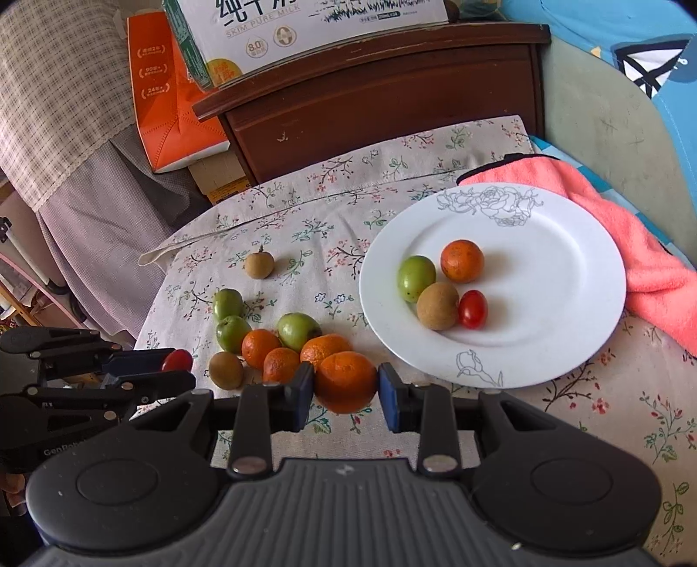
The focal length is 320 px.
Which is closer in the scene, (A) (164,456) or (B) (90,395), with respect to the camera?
(A) (164,456)

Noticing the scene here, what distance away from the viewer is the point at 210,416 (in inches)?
3.18

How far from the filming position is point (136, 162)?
46.1cm

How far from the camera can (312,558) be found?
0.115 feet

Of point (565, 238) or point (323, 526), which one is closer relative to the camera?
point (323, 526)

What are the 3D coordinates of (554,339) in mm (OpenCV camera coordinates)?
(125, 28, 162)

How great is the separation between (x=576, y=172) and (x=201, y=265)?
441 mm

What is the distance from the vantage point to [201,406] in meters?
0.08

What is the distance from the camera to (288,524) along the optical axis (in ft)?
0.14

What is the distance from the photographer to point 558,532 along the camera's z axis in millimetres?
33

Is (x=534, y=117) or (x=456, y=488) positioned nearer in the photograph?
(x=456, y=488)

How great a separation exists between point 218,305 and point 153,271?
1.338ft

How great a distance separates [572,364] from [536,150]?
0.34 metres

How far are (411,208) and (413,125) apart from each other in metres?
0.18

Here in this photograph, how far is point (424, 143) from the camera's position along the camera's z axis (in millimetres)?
364

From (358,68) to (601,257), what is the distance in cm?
33.4

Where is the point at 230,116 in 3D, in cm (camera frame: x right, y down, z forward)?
(-15.0, -23.4, 36.5)

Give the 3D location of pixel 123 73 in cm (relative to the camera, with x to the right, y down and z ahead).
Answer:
(-41.3, -41.2, 39.5)

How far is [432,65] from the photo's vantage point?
0.32 meters

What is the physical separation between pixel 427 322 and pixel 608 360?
12.6 centimetres

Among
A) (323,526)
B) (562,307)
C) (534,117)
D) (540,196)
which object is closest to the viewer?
(323,526)

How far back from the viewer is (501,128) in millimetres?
357

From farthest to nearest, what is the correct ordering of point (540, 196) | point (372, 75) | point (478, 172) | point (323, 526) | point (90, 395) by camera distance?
1. point (372, 75)
2. point (478, 172)
3. point (540, 196)
4. point (90, 395)
5. point (323, 526)
